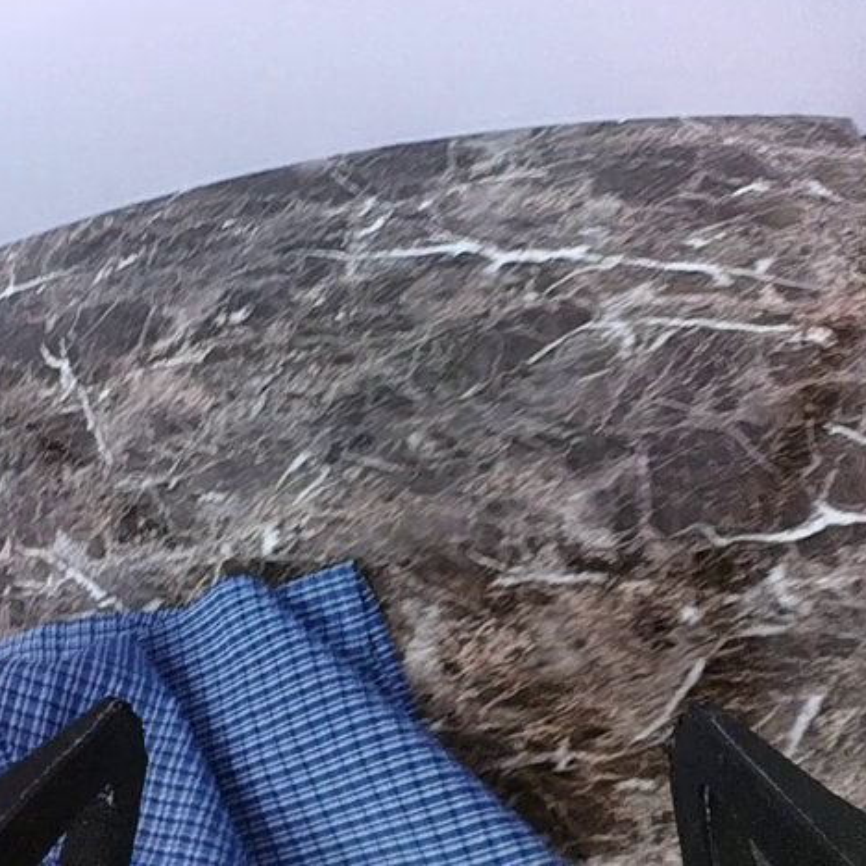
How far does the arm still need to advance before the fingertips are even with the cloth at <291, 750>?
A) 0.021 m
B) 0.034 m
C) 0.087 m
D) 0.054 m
C
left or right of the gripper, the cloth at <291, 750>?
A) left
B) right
A
